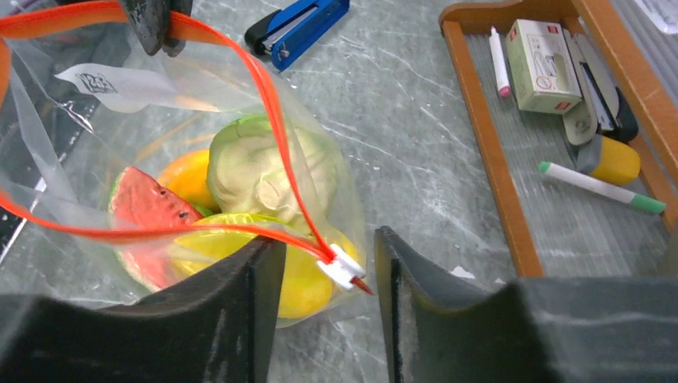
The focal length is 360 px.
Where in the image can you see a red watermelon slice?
(142, 203)

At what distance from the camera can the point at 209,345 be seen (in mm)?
71

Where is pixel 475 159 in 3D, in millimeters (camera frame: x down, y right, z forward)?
(-35, 151, 397)

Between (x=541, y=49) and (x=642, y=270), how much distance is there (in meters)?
0.253

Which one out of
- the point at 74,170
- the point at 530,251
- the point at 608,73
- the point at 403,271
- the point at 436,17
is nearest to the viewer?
the point at 403,271

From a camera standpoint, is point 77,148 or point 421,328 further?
point 77,148

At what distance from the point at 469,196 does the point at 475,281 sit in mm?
89

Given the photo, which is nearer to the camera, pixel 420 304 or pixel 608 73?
pixel 420 304

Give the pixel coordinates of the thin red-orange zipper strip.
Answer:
[259,83]

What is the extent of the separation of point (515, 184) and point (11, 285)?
494 millimetres

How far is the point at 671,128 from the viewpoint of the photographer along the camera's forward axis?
22.6cm

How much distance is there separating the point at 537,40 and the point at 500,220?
0.217m

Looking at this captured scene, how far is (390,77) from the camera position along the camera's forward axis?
1.457 ft

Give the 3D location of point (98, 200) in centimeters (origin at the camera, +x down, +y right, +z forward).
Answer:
(0.9, -23.9, 35.7)

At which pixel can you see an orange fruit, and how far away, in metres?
(188, 178), 0.280 metres

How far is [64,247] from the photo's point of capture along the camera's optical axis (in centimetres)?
33.7

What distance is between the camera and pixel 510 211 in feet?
1.141

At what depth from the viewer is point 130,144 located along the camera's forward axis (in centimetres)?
38.2

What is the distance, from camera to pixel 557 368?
0.032m

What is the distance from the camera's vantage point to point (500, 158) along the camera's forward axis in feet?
1.229
